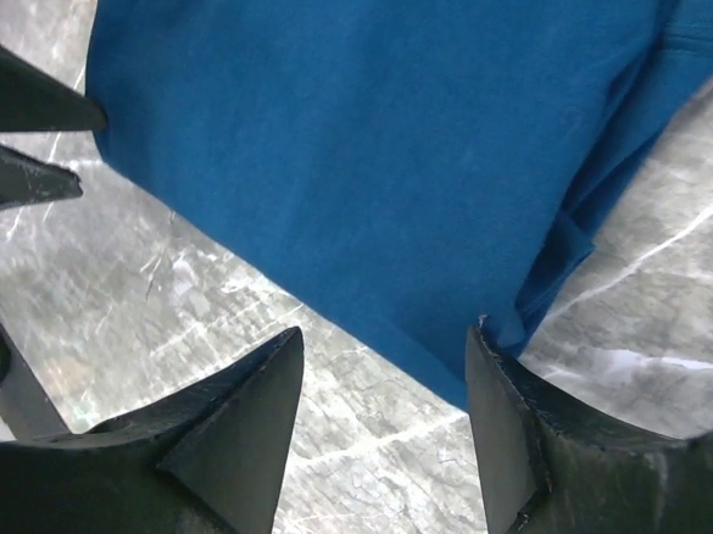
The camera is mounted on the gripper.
Please report the distance between the fingertips and the blue cloth @ (x=416, y=155). In inches, please. Return JSON.

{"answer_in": 2.5}

